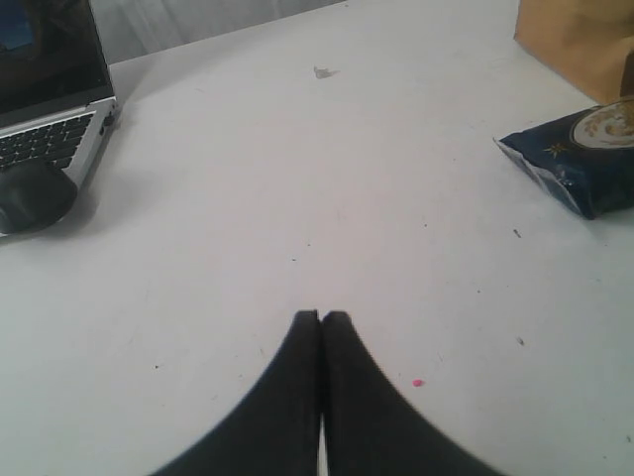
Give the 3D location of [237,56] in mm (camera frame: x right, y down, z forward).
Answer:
(-106, -216, 662)

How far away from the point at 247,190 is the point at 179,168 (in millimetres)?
95

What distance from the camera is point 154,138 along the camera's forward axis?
1.742 ft

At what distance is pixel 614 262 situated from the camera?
0.274m

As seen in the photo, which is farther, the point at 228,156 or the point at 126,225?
the point at 228,156

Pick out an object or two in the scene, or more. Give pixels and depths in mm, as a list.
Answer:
- open silver laptop (45,100): 604 mm
- black mouse (35,193): 414 mm

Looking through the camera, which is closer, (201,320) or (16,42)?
(201,320)

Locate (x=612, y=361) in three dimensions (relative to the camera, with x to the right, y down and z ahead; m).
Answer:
(0.141, 0.069, 0.233)

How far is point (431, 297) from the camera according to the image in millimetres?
286

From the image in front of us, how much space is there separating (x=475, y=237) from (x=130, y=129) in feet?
1.376

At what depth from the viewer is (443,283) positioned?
29.1cm

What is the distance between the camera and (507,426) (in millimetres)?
222

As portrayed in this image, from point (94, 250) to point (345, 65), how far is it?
329 millimetres

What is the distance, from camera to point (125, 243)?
1.307ft

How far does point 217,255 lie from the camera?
14.18 inches

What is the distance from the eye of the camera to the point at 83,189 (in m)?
0.483

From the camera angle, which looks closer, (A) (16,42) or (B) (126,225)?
(B) (126,225)

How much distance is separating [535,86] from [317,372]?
41.1cm
